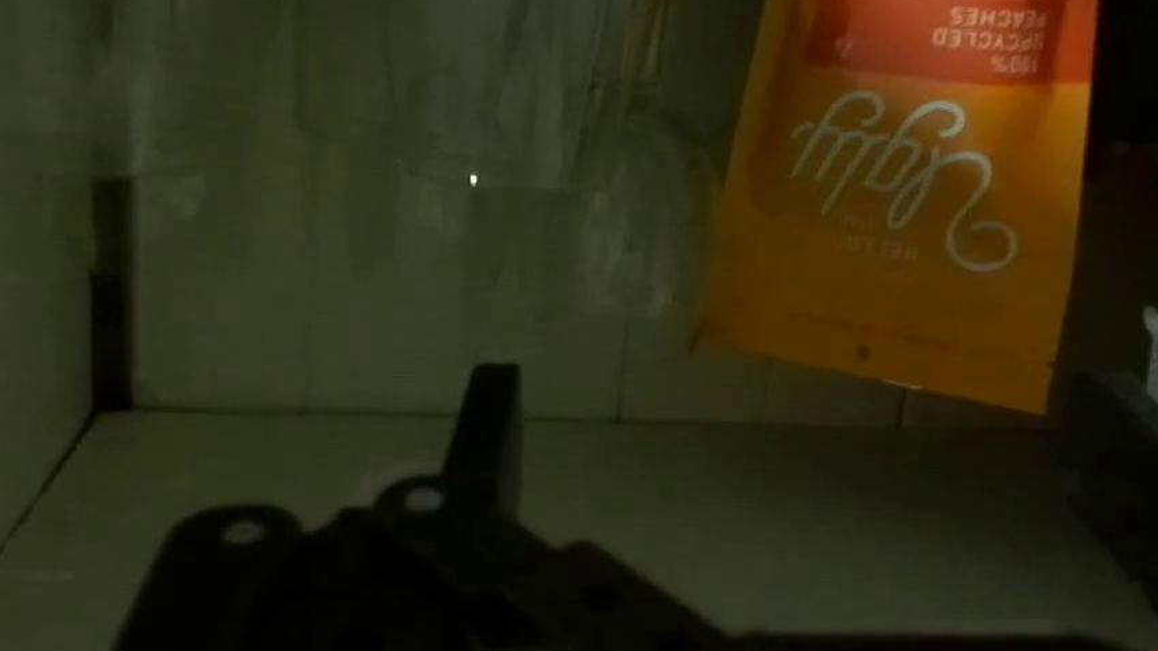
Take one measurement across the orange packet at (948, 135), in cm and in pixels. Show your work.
Physical size ≈ 12.4 cm
Opposite edges: (743, 99), (1082, 160)
Size in the image = √((1082 - 743)² + (160 - 99)²) = 344 px
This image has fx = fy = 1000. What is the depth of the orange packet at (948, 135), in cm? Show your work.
Distance from the camera = focal length × physical size / size in the image = 1000 × 12.4 / 344 = 36.0 cm
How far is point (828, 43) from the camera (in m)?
0.365
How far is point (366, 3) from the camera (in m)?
0.329
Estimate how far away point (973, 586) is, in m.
0.423
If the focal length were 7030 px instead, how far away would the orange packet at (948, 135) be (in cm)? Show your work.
Distance from the camera = focal length × physical size / size in the image = 7030 × 12.4 / 344 = 253.4 cm
